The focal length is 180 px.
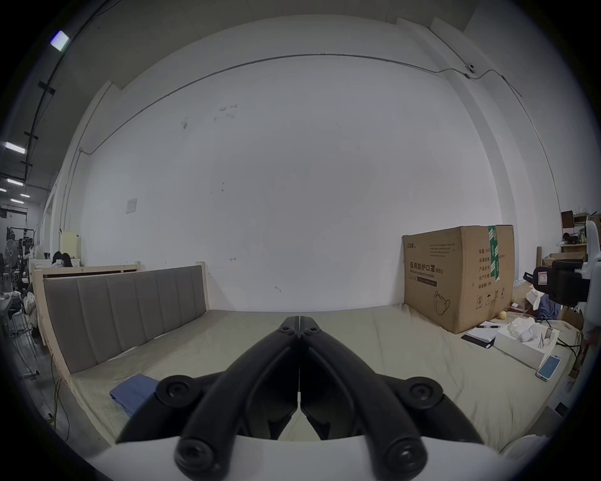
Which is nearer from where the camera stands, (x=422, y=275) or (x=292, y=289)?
(x=422, y=275)

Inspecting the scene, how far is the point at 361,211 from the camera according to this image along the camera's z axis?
1202 mm

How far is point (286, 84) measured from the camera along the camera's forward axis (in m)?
1.31

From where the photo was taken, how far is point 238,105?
4.409 feet

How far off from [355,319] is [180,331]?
3.320 ft

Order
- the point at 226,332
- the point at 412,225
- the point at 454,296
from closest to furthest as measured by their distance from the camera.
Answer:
the point at 454,296 < the point at 226,332 < the point at 412,225

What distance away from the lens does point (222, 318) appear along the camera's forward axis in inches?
41.21

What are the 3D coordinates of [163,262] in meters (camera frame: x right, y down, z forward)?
(-1.268, 0.200, 1.313)

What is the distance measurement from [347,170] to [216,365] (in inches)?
54.90

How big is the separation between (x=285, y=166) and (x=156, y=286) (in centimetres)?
116.8

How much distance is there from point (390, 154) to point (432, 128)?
0.66 meters

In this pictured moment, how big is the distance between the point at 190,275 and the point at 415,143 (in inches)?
81.03

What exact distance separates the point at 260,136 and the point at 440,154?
1608 mm

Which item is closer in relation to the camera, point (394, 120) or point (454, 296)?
point (454, 296)

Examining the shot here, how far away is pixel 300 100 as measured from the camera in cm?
128.9

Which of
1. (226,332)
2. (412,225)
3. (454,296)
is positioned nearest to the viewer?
(454,296)

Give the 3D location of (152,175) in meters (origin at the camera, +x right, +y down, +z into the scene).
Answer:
(-1.599, -0.710, 1.386)

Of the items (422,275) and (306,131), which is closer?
(422,275)

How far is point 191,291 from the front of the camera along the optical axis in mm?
1034

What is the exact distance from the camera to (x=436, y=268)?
0.76 meters

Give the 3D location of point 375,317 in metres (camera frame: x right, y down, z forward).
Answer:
(0.450, 0.461, 0.958)

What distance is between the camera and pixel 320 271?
1.21 meters

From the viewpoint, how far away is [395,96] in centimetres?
120.9
